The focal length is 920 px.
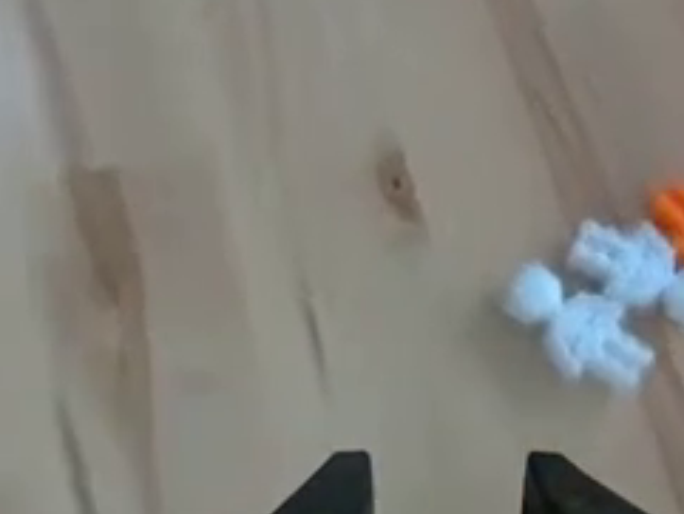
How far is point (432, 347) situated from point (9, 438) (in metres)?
0.091

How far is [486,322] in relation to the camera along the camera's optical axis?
0.670 feet

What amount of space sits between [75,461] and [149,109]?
0.083m

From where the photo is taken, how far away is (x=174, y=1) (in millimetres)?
234

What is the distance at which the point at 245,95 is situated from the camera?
8.82 inches

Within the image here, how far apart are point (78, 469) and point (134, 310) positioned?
36mm

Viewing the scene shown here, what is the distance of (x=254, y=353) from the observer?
199 millimetres

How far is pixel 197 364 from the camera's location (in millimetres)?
198

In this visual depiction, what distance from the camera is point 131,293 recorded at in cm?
20.4

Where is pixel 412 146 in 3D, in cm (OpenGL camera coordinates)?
(1.7, 2.5, -22.1)

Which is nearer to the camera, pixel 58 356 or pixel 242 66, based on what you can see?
pixel 58 356

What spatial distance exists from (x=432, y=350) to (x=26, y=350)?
87 mm

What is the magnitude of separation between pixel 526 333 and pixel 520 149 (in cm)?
4.6

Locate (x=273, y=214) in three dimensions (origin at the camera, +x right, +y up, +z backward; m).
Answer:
(-0.015, 0.009, -0.212)

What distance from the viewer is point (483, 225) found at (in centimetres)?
21.4

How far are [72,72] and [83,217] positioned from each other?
38 millimetres

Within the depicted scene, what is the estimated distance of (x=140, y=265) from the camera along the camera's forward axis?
0.677ft

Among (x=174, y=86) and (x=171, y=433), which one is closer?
(x=171, y=433)

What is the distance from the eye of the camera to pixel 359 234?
0.693 feet

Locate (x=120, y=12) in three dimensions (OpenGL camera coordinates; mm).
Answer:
(-53, 58, -232)

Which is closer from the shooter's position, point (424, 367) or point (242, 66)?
point (424, 367)
